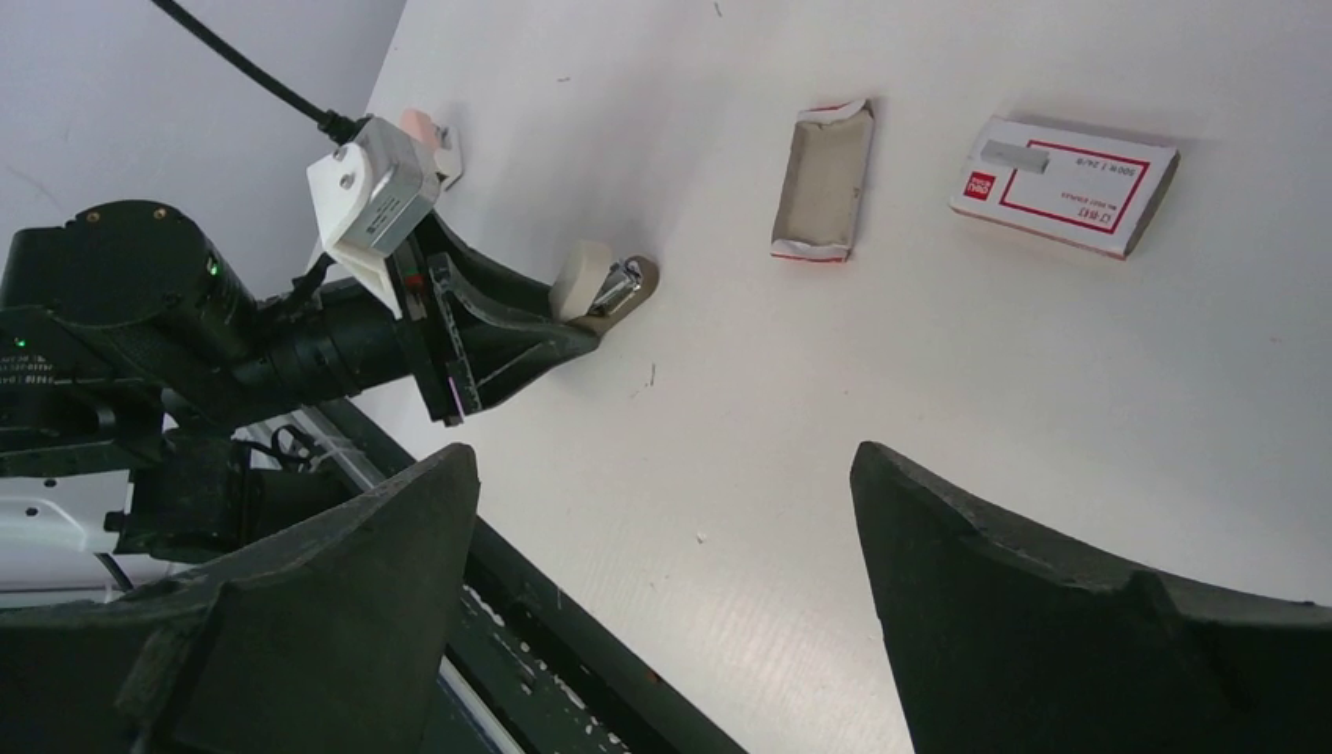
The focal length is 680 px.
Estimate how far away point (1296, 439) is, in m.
0.205
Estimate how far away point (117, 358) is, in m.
0.263
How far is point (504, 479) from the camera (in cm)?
43.8
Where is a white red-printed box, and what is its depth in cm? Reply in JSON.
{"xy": [1070, 187], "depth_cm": 24.6}
